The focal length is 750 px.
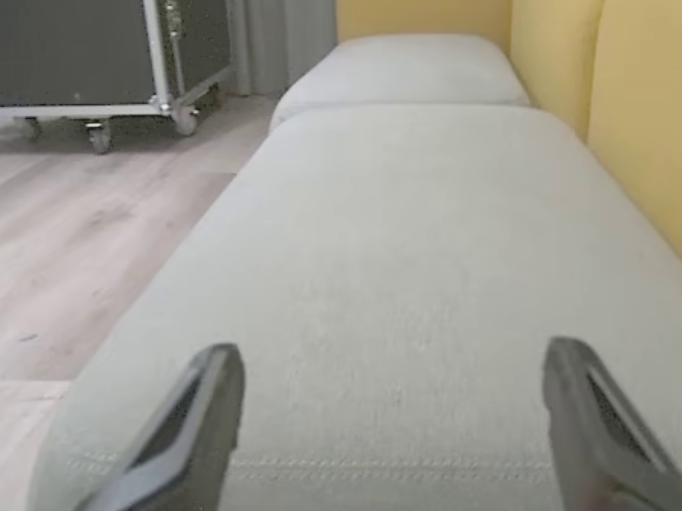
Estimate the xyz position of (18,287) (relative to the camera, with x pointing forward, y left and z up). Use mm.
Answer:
(1556, 658, -67)

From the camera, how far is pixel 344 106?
4.885 ft

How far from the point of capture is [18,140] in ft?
9.13

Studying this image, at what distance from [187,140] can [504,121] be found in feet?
5.49

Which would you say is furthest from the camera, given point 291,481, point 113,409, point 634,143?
point 634,143

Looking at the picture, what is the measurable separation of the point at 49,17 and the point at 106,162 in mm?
466

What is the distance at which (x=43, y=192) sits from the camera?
86.25 inches

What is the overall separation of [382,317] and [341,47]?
6.043 ft

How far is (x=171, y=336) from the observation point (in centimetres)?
58.7

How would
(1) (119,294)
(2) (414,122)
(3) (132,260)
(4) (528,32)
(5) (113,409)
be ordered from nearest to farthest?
1. (5) (113,409)
2. (2) (414,122)
3. (1) (119,294)
4. (3) (132,260)
5. (4) (528,32)

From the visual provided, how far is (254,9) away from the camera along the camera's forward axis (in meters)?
3.40

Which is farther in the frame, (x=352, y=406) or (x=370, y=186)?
(x=370, y=186)

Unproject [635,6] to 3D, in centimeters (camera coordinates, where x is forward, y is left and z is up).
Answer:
(112.3, -44.6, 37.6)

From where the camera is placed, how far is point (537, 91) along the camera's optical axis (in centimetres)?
177.5

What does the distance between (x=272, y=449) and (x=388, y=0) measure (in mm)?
2288

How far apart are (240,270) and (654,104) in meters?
0.62

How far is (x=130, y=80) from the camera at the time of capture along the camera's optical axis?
2.45 meters

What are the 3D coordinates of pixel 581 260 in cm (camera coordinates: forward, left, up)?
(68.2, -22.4, -0.4)

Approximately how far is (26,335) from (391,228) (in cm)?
88.4

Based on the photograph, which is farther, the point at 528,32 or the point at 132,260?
the point at 528,32

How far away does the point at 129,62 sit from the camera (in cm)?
242.5

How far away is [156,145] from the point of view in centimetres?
262.9
